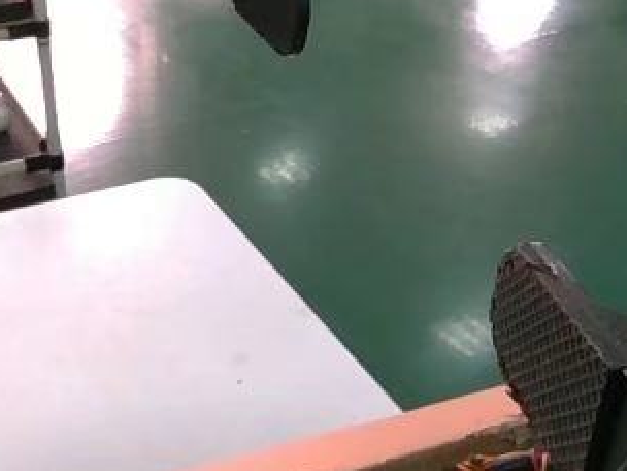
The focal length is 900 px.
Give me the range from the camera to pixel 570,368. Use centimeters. In camera coordinates, pixel 570,368 has a depth of 13.1 centimeters.
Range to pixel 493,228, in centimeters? The z-distance from the camera to pixel 493,228 is 233.9 centimeters.
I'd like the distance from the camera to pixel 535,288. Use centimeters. The estimated depth of pixel 535,288 from the camera is 14.4 centimeters.
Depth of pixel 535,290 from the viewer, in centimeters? From where the picture was taken, pixel 535,290 is about 14.4 centimeters away.
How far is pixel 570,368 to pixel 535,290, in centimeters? Between pixel 570,368 and pixel 535,290, the distance is 1.6 centimeters.
